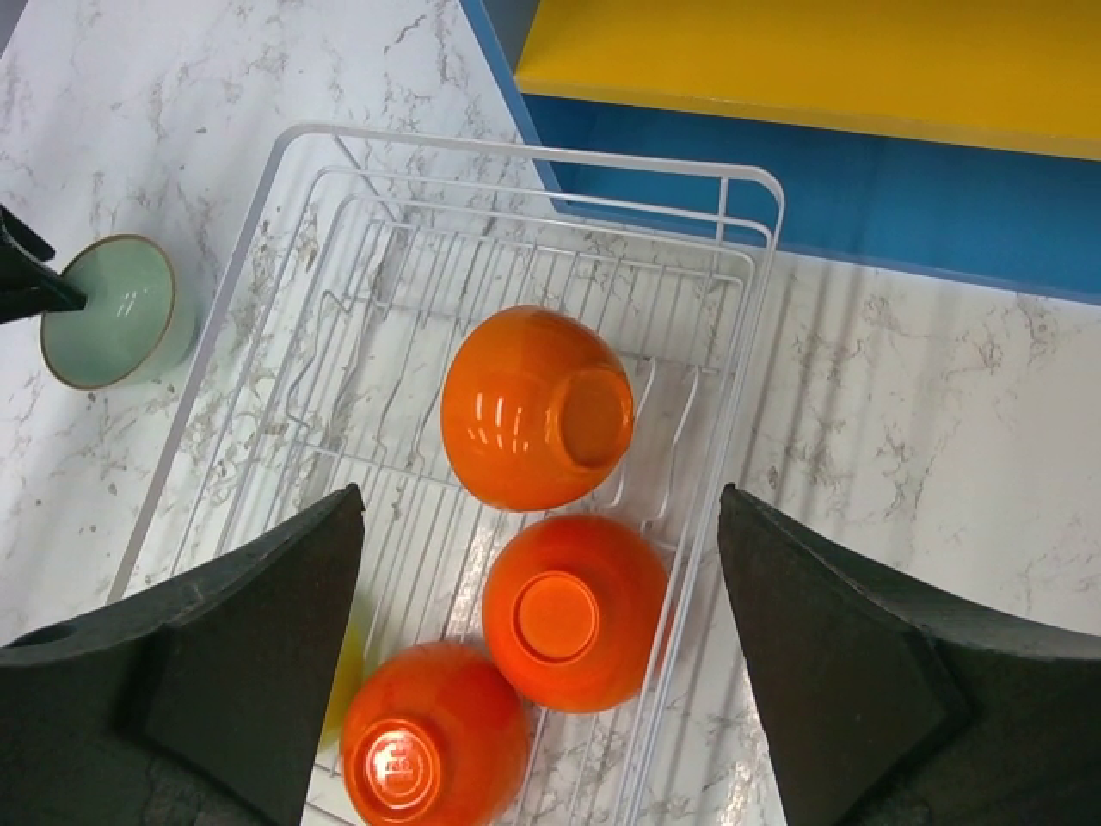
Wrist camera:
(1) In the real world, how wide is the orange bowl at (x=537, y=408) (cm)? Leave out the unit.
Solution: 9.9
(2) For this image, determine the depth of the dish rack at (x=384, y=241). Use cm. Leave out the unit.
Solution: 51.5
